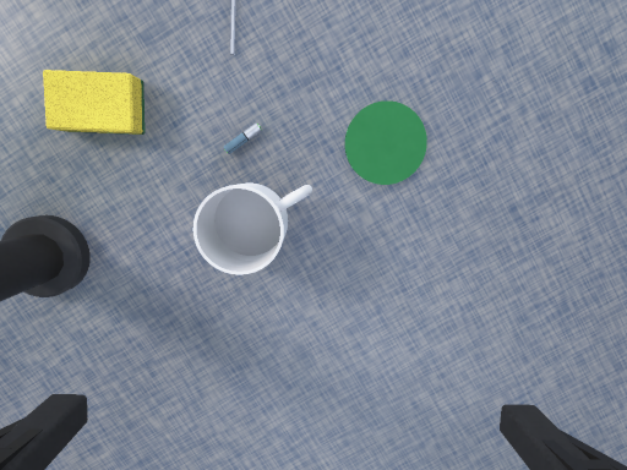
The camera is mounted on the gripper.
At what distance from the camera does the spot at column 478, row 464 appear? Report lengths in cm. -> approximately 50.5 cm
Let me know the depth of the sponge seen at column 93, row 102. Report lengths in cm. -> approximately 40.4 cm
Quick check: how far is the sponge seen at column 93, row 102 from the coaster seen at column 386, row 142? Report lengths in cm. -> approximately 30.1 cm
Please compute the straight-line distance between the battery seen at column 243, row 138 and the spot at column 112, row 453. Report lengths in cm. -> approximately 41.4 cm
the camera and the coaster seen at column 386, row 142 more than 20 cm apart? True or false? -> true
What is the depth value of the battery seen at column 243, row 138? Report lengths in cm. -> approximately 43.2 cm
From this vantage point, how far off is the mug seen at column 243, row 227? Report lengths in cm. -> approximately 45.2 cm
